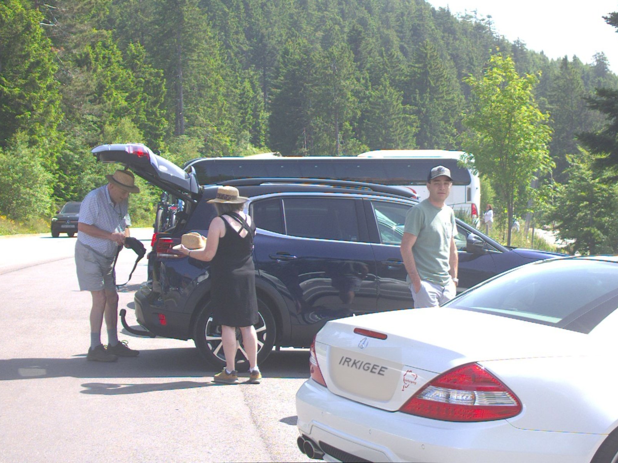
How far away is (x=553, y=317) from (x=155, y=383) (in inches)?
226

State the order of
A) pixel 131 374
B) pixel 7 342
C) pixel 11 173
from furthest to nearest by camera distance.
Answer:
1. pixel 11 173
2. pixel 7 342
3. pixel 131 374

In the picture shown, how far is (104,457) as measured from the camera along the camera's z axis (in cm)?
778

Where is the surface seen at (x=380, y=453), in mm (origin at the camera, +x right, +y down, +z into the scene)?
(307, 951, 5695)

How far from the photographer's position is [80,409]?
9.44m

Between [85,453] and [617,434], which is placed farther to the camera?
[85,453]

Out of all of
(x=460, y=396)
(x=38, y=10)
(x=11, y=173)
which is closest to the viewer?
(x=460, y=396)

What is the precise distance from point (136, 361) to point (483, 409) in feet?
23.2

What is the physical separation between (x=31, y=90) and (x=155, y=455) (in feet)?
242

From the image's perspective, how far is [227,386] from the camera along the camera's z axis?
34.8 feet

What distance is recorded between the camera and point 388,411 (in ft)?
18.9

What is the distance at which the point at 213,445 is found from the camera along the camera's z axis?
8.18 meters

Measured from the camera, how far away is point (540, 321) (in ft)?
19.5

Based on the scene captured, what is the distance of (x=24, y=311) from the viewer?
55.0ft

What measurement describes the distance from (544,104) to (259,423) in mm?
19048

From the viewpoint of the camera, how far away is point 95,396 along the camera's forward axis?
33.1ft

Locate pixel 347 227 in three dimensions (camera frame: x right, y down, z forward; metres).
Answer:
(0.36, -0.03, 12.39)

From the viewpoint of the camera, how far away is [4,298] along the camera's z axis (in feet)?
60.7

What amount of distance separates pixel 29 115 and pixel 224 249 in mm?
70124

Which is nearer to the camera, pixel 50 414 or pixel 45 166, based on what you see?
pixel 50 414

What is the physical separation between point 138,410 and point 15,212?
210 feet

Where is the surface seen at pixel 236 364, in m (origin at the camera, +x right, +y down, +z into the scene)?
(-0.57, 1.05, 10.57)
